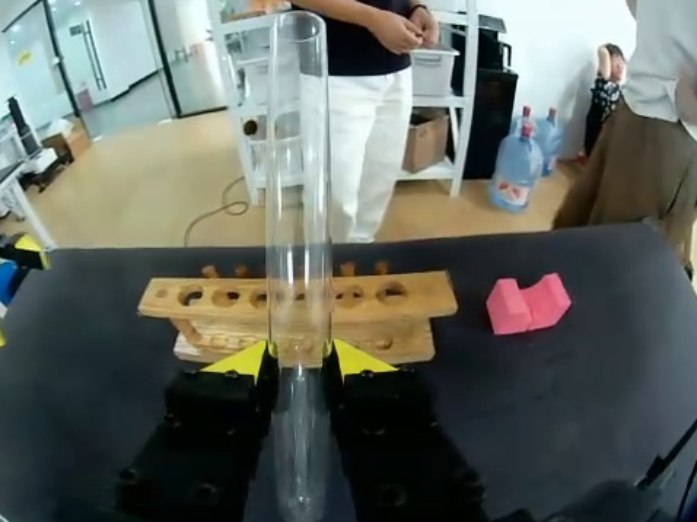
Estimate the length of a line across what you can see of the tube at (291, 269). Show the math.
Physical size ~ 2.0 cm
Opposite edges: (267, 269), (330, 269)
Apparent size = 330 - 267 = 63 px
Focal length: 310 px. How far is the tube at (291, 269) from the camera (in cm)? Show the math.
Depth = focal length * physical size / apparent size = 310 * 2.0 / 63 = 9.8 cm
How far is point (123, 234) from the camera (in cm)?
171.3
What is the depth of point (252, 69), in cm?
120.0
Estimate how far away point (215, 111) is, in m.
3.107
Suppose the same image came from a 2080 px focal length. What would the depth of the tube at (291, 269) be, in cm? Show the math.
Depth = focal length * physical size / apparent size = 2080 * 2.0 / 63 = 66.0 cm
